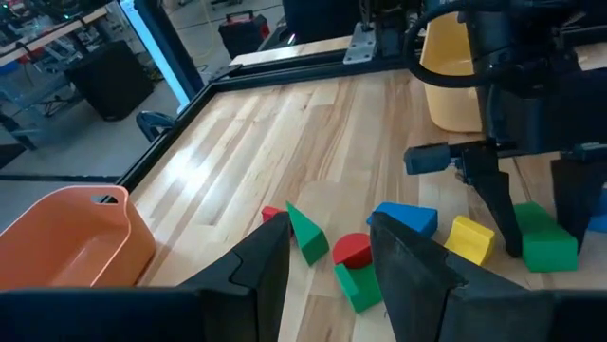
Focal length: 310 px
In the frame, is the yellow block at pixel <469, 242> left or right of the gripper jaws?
Right
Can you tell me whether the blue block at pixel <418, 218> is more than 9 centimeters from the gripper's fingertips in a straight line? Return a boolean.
True
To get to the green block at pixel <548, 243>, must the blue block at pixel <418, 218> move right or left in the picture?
Right
